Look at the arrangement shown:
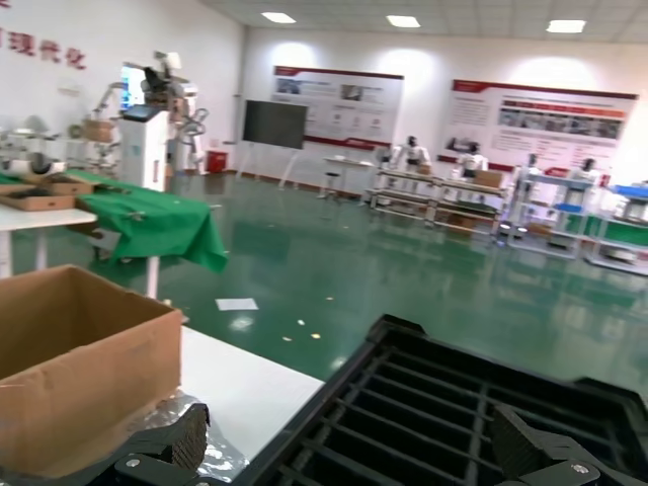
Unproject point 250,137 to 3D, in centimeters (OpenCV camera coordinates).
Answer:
(-137.8, -197.8, 723.4)

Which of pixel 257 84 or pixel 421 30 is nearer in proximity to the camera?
pixel 421 30

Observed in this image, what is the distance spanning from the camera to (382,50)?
6.679 metres

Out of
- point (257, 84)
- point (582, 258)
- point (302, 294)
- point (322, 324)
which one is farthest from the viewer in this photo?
point (257, 84)

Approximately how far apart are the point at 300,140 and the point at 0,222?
5927 millimetres

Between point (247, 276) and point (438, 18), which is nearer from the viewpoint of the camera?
point (247, 276)

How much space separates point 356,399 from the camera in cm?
46.6

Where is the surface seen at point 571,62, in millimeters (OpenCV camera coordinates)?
(3619, -2705, 5783)

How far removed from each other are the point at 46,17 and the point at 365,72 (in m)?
4.645

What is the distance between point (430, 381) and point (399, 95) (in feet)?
22.060

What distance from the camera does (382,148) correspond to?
6624 millimetres

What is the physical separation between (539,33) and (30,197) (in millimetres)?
6845

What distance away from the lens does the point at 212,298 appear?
2729 millimetres

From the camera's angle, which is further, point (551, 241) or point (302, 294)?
point (551, 241)

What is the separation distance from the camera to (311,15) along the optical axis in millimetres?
6725

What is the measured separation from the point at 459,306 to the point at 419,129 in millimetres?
4143

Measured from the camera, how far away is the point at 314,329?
98.55 inches

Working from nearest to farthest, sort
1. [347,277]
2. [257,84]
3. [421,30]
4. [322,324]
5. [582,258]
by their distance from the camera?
1. [322,324]
2. [347,277]
3. [582,258]
4. [421,30]
5. [257,84]

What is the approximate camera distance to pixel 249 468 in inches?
12.38

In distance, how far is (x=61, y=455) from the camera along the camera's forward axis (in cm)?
41.8

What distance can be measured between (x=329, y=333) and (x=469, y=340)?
95.4cm

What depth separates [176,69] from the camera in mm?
3162

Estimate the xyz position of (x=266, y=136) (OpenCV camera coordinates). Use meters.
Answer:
(-1.066, -1.966, 7.127)
